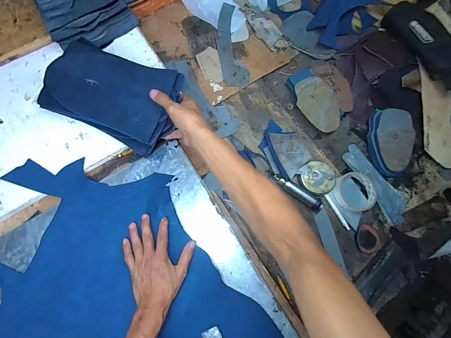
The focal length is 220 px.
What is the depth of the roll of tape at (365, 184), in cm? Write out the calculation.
Edge pixels: (333, 191), (376, 191)
Physical size ≈ 9.7 cm
Size in the image = 376 - 333 = 43 px
Depth = focal length * physical size / size in the image = 220 * 9.7 / 43 = 49.6 cm
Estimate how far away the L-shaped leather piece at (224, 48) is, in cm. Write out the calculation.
Edge pixels: (222, 3), (239, 87)
Physical size ≈ 22.6 cm
Size in the image = sqrt((239 - 222)^2 + (87 - 3)^2) = 86 px
Depth = focal length * physical size / size in the image = 220 * 22.6 / 86 = 57.8 cm
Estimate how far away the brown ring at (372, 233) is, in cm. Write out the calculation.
Edge pixels: (367, 224), (367, 254)
Physical size ≈ 6.5 cm
Size in the image = 254 - 224 = 30 px
Depth = focal length * physical size / size in the image = 220 * 6.5 / 30 = 47.7 cm
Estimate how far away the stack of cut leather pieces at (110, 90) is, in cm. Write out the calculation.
Edge pixels: (43, 81), (174, 125)
Physical size ≈ 28.5 cm
Size in the image = sqrt((174 - 43)^2 + (125 - 81)^2) = 138 px
Depth = focal length * physical size / size in the image = 220 * 28.5 / 138 = 45.4 cm
